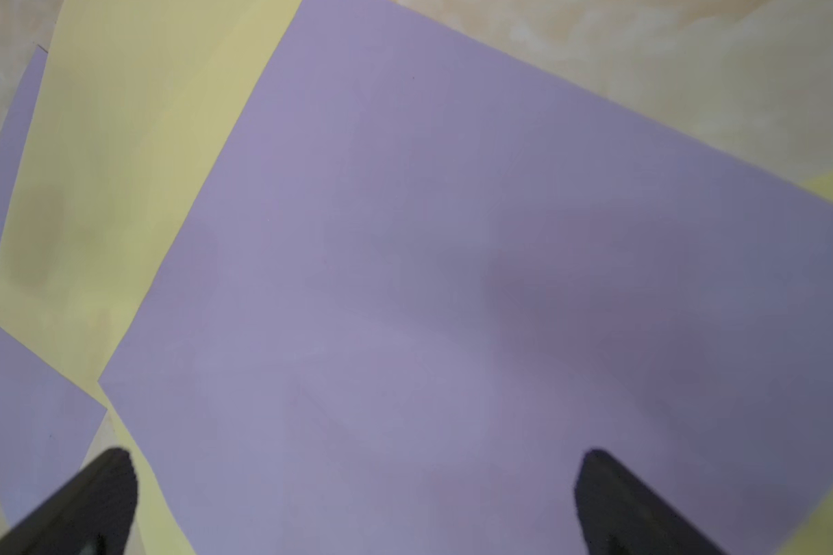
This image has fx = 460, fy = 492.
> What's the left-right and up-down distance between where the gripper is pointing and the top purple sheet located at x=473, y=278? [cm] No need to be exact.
right by 3 cm, then up by 1 cm
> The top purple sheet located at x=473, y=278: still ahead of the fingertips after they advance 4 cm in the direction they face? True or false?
true
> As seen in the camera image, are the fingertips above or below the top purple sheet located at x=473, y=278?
below
